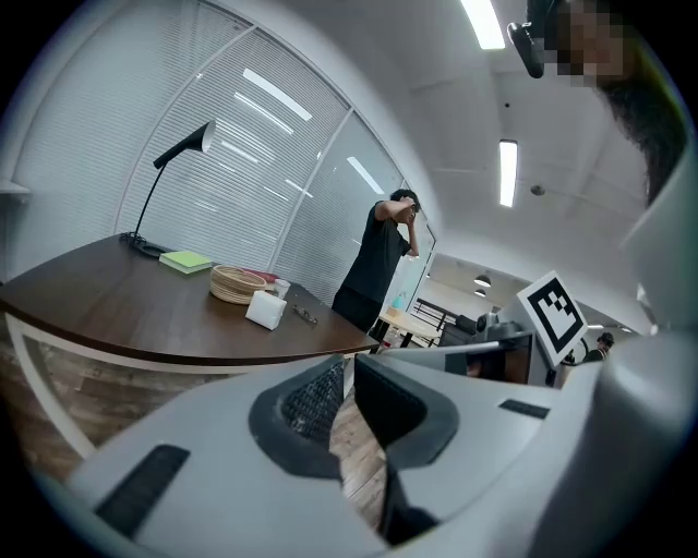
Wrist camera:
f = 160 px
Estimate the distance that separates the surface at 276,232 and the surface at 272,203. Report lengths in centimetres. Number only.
20.9
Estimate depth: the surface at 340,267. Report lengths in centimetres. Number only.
165.3
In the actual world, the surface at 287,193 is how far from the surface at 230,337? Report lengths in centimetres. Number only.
104.6
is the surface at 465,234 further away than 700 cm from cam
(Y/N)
N
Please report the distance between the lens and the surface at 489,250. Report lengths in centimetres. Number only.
275.1
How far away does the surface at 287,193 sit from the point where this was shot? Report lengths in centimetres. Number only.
105.8
